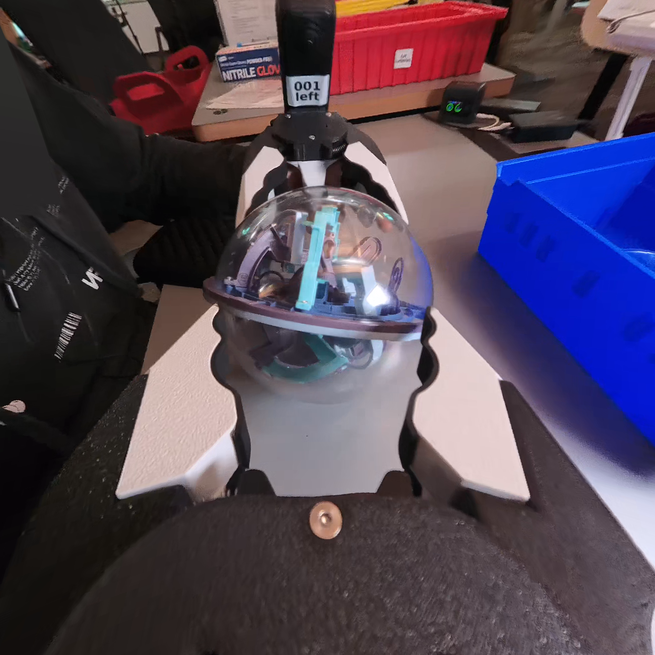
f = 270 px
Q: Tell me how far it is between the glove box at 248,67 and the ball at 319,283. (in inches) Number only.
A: 40.2
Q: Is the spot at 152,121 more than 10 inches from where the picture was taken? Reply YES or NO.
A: YES
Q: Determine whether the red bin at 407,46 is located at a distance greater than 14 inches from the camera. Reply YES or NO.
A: YES
